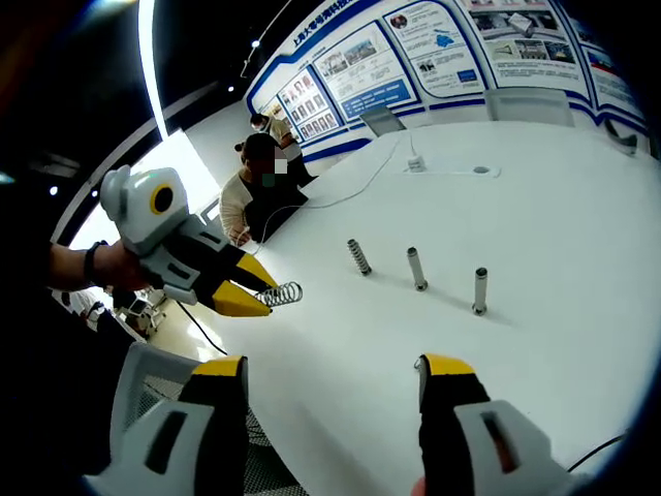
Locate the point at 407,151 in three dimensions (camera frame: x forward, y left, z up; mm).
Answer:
(666, -253, 365)

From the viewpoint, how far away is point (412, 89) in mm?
1626

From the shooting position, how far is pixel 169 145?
287.4 centimetres

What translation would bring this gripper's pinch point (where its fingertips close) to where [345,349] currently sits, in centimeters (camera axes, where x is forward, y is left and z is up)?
(10.4, -0.8, -4.4)

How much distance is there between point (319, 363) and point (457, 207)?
322mm

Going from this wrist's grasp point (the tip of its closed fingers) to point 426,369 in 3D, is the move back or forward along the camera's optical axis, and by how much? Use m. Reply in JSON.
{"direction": "back", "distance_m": 0.041}

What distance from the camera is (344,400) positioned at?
7.14 inches

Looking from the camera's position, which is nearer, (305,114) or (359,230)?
(359,230)

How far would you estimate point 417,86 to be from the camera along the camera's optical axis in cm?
156.1

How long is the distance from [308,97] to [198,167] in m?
2.469

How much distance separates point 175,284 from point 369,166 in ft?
2.298

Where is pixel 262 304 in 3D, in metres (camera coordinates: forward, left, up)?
(0.166, 0.058, -0.039)

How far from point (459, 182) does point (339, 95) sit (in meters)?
2.716

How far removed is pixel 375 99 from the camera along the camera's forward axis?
202.1 centimetres

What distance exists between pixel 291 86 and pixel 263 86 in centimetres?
83.6

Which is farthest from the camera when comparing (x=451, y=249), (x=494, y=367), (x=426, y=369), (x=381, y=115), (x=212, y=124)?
(x=212, y=124)

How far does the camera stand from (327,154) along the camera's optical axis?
3307 millimetres

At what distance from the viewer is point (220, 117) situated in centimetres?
342.2

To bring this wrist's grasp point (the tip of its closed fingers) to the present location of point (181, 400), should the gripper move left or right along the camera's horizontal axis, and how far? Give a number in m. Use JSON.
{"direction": "left", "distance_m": 0.064}

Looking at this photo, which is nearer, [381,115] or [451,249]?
[451,249]

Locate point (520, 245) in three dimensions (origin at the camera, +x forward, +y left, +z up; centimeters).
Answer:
(20.5, -23.9, 1.4)

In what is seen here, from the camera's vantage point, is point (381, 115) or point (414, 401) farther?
point (381, 115)

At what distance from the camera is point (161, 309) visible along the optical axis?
3.133 m

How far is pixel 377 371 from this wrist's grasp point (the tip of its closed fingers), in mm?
93

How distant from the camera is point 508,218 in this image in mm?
245

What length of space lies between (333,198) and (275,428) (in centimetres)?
56.2

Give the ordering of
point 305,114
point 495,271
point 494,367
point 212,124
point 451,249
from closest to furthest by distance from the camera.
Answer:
point 494,367
point 495,271
point 451,249
point 305,114
point 212,124
